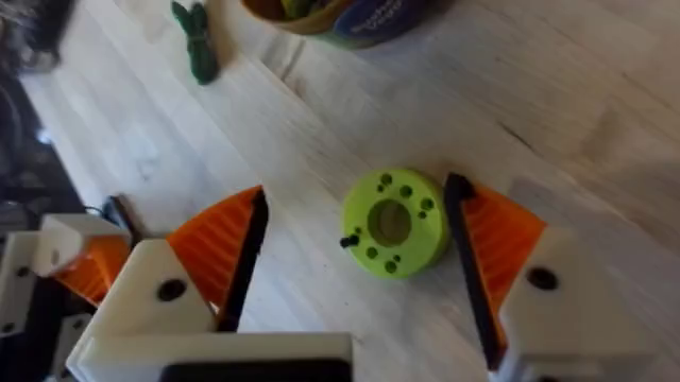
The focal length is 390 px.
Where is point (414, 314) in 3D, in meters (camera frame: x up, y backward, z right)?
(-0.104, -0.314, 0.057)

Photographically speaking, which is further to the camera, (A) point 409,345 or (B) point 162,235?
(B) point 162,235

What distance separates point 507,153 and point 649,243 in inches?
4.05

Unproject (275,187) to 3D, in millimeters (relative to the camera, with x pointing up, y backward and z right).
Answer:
(-2, -395, -70)

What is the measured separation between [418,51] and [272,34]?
171 millimetres

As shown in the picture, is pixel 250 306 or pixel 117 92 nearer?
pixel 250 306

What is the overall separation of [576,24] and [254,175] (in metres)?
0.309

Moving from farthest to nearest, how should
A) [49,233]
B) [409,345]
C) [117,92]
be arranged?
[117,92] → [409,345] → [49,233]

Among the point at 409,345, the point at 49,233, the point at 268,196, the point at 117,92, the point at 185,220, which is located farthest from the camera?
the point at 117,92

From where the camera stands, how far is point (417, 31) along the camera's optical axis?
0.332 metres

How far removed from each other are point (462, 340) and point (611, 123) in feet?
0.606

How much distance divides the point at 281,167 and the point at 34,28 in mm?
572

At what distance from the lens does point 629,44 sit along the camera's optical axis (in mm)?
253

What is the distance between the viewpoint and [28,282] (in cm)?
26.2

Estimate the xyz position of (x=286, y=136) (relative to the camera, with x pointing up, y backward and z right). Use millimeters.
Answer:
(50, -394, -59)

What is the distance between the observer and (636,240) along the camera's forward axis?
24.6 cm

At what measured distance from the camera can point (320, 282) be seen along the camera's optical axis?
360mm

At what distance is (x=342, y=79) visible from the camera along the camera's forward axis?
366 mm

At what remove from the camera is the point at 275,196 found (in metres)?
0.394

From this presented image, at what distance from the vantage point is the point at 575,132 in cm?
26.6

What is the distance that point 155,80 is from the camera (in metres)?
0.512

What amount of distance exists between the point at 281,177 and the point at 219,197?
0.291 ft

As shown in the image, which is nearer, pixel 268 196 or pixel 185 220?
pixel 268 196
